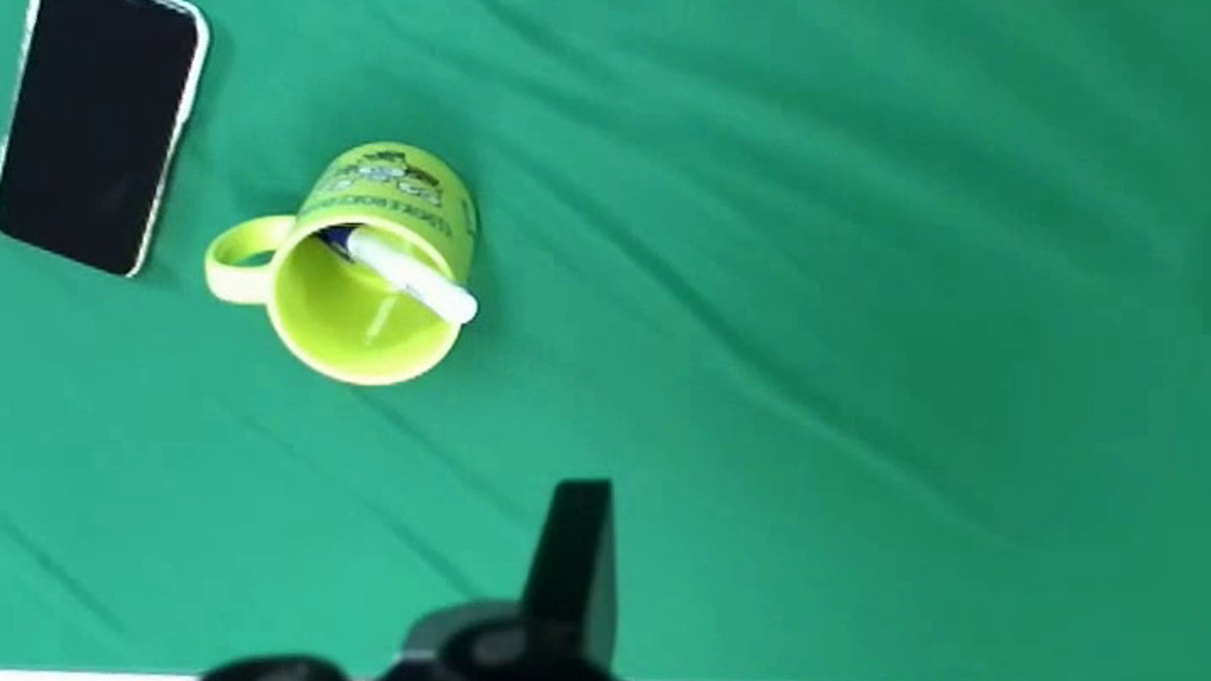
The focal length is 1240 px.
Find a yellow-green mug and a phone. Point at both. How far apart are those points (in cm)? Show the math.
Yellow-green mug: at (358, 326), depth: about 60.2 cm
Phone: at (112, 56), depth: about 58.1 cm
Difference across the image: about 16.6 cm
Depth difference = 60.2 - 58.1 = 2.1 cm
Distance = sqrt(difference across the image^2 + depth difference^2) = sqrt(16.6^2 + 2.1^2) = 16.7 cm
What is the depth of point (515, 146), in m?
0.625
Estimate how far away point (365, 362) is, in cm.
58.9
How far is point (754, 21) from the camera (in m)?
0.601
